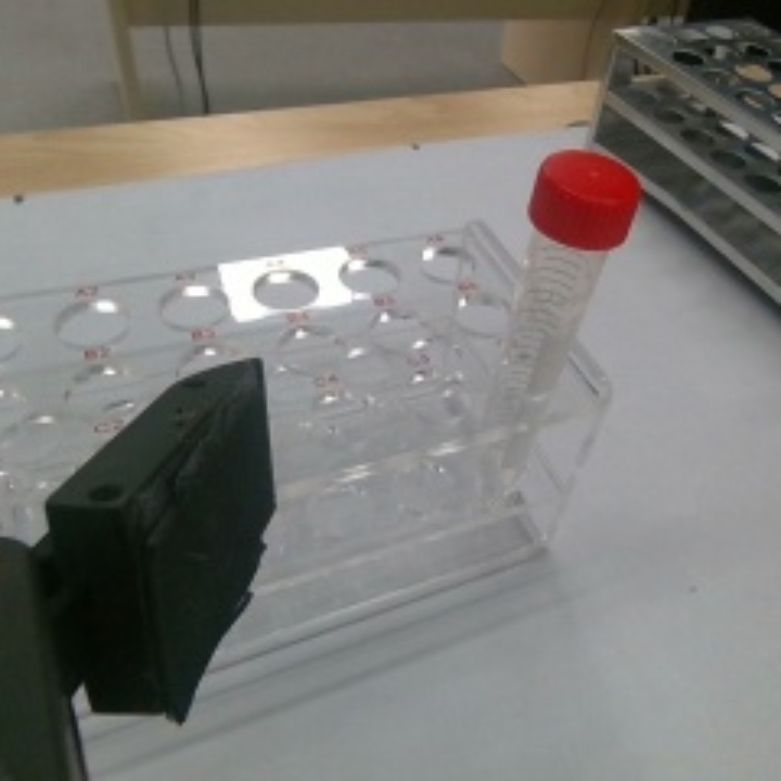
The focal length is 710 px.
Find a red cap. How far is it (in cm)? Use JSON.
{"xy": [584, 203], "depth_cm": 13.3}
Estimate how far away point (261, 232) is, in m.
0.325
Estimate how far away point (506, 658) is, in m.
0.200
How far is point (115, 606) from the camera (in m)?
0.065
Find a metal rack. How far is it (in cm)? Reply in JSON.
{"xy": [779, 148], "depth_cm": 30.2}
